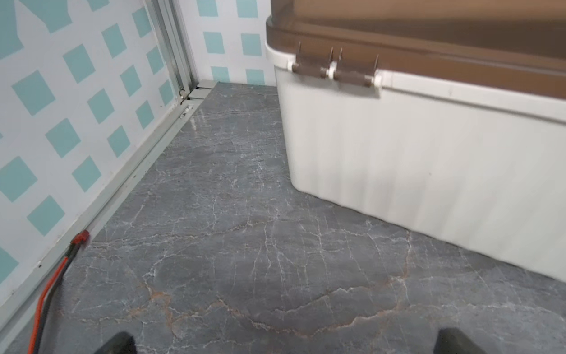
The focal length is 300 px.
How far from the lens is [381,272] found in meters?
0.229

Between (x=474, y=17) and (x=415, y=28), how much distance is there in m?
0.028

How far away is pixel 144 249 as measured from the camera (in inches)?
10.13

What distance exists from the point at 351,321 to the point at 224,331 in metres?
0.087

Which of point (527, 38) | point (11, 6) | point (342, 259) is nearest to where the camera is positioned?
point (527, 38)

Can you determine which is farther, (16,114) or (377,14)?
(16,114)

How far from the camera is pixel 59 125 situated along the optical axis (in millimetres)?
317

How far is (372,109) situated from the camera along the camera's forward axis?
18.8 centimetres

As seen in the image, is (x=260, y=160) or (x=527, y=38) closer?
(x=527, y=38)

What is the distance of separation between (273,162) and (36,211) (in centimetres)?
24.3

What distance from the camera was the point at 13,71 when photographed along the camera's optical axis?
0.884 feet

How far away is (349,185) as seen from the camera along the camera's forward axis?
0.246 metres

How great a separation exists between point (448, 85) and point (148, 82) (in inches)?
15.86

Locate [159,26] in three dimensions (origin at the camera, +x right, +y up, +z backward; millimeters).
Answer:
(-175, 200, -432)

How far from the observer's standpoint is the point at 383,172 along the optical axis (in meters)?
0.218

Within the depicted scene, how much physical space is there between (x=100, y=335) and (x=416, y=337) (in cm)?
21.5

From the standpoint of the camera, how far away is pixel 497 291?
21.4 cm

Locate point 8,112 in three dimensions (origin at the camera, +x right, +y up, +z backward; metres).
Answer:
(-0.245, 0.054, -0.269)

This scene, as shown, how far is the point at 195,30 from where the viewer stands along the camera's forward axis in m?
0.459

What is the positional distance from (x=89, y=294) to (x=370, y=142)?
0.237 metres

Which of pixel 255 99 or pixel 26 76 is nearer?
pixel 26 76

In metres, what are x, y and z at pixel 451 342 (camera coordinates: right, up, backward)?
(0.049, -0.045, -0.087)

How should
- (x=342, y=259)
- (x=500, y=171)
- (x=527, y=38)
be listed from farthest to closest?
1. (x=342, y=259)
2. (x=500, y=171)
3. (x=527, y=38)
